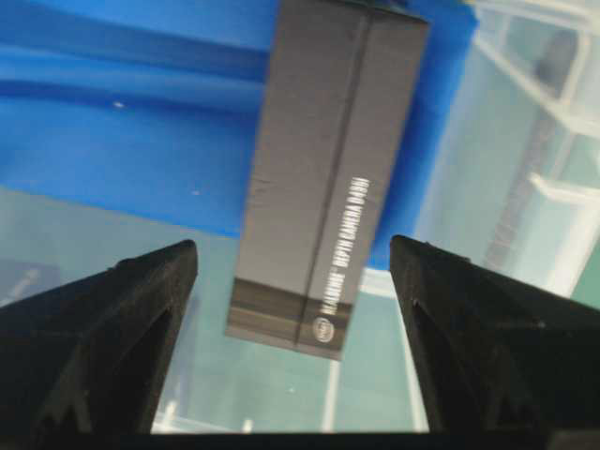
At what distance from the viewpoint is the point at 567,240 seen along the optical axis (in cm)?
18.9

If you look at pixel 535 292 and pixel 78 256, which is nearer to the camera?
pixel 535 292

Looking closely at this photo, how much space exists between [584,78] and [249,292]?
148 millimetres

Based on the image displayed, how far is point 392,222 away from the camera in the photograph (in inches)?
13.09

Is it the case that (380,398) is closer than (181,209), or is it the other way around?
(181,209)

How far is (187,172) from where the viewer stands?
33.4cm

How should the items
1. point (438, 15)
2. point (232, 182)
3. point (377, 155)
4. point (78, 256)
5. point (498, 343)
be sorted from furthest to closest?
point (78, 256)
point (232, 182)
point (438, 15)
point (377, 155)
point (498, 343)

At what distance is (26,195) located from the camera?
370mm

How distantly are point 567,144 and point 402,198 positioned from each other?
0.146 meters

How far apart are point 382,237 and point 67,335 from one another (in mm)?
258

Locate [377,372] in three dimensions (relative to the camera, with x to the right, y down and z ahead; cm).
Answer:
(5.4, 9.3, 40.7)

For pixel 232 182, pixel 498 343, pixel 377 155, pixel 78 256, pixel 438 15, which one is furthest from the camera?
pixel 78 256

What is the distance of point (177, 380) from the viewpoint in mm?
424

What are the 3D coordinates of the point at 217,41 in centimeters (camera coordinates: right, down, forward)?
(-4.0, -9.6, 30.7)

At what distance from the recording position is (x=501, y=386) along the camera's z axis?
94mm

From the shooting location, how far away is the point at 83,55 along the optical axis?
31.6 centimetres

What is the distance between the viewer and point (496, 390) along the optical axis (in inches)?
3.72

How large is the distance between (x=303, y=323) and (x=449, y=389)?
140 millimetres

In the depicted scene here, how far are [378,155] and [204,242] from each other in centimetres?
17.2

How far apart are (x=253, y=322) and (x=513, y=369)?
180 mm

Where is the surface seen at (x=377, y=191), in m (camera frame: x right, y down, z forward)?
(0.031, -0.016, 0.232)

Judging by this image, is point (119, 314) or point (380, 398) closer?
point (119, 314)

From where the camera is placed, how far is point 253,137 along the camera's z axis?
32.5 cm
